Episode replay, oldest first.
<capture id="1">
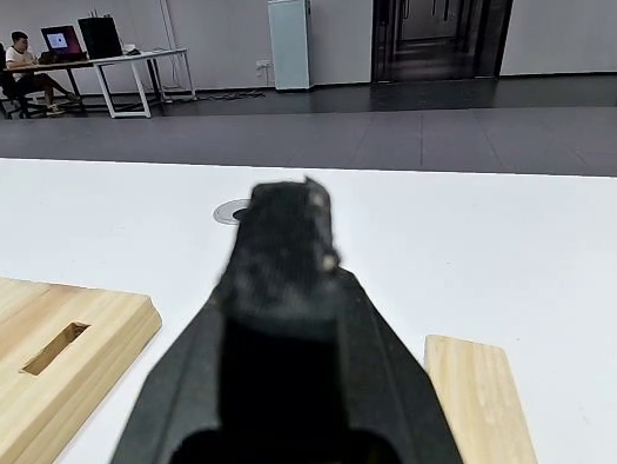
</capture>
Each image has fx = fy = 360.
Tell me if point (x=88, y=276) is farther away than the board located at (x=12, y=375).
yes
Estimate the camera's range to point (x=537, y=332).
0.187 metres
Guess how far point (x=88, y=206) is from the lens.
0.362 metres
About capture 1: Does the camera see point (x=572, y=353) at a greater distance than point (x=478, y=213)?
no
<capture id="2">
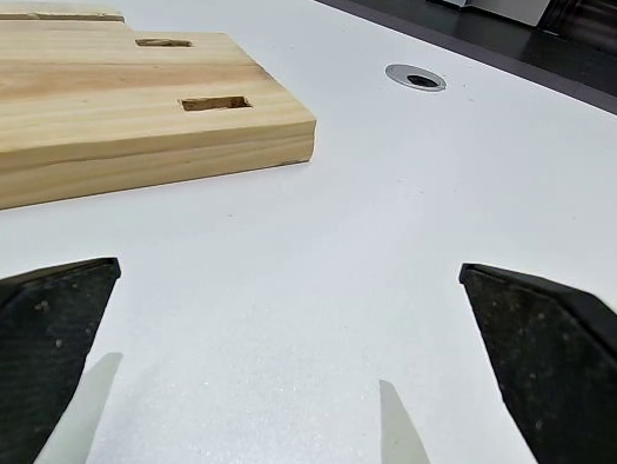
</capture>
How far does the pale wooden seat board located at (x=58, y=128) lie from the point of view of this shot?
0.149 metres
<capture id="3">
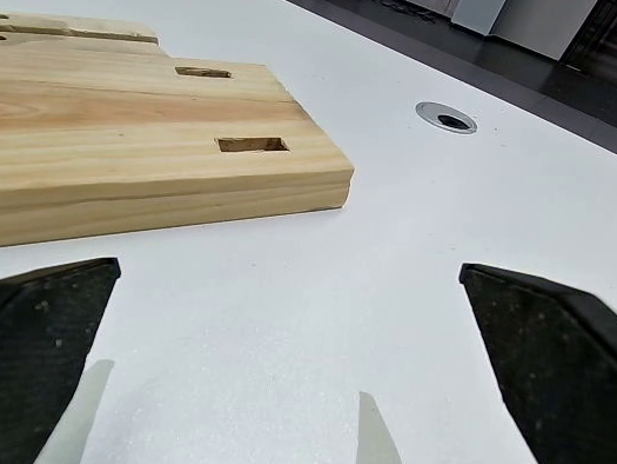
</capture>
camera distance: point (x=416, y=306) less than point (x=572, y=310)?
no
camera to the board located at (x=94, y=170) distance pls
0.140 metres
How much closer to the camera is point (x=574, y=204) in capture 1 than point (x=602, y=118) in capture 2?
0.058 metres
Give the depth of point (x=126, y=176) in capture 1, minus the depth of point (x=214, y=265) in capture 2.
0.282 metres
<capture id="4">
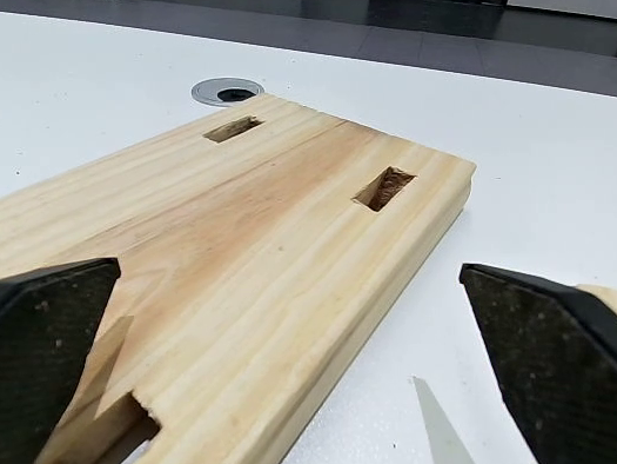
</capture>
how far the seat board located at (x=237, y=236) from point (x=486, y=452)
0.105 metres
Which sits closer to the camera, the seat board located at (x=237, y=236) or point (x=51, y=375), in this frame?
point (x=51, y=375)
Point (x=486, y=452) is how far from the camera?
0.103 metres
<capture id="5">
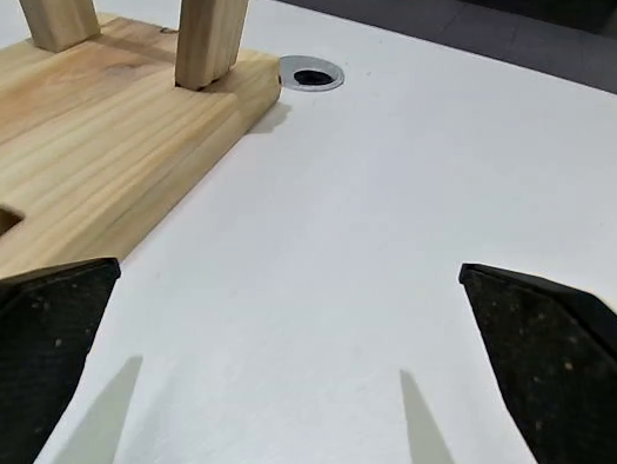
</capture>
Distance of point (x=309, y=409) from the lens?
0.110 metres
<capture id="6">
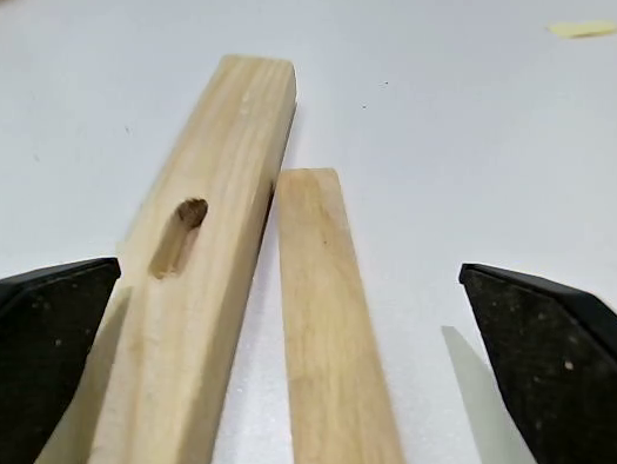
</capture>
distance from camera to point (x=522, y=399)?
0.074 metres
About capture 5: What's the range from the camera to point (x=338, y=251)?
0.157 metres
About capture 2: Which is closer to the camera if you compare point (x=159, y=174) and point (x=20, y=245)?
point (x=20, y=245)
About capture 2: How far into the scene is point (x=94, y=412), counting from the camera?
0.096 metres
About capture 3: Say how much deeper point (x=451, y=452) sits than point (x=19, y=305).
0.059 metres
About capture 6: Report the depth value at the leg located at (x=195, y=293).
0.096 metres
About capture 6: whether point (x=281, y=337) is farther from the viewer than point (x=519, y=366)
yes
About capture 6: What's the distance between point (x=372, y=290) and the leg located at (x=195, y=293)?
0.057 metres
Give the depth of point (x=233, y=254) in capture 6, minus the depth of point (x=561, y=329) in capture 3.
0.039 metres
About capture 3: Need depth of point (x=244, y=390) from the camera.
0.117 metres
